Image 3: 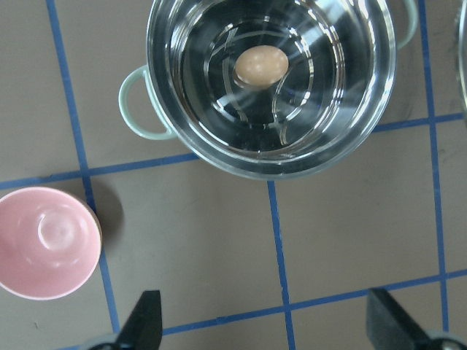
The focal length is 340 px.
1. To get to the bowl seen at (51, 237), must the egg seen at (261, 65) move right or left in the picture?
left
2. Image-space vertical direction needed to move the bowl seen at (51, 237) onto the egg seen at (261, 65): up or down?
up
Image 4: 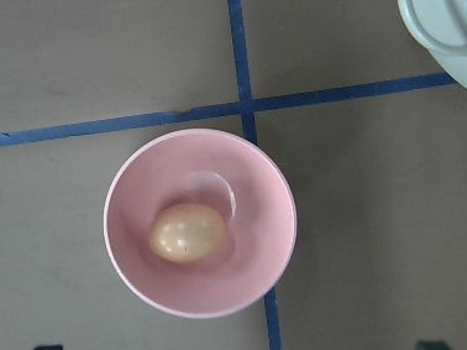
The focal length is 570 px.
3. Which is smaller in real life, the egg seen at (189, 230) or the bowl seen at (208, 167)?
the egg
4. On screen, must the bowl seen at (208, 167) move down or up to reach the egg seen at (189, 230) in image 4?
down
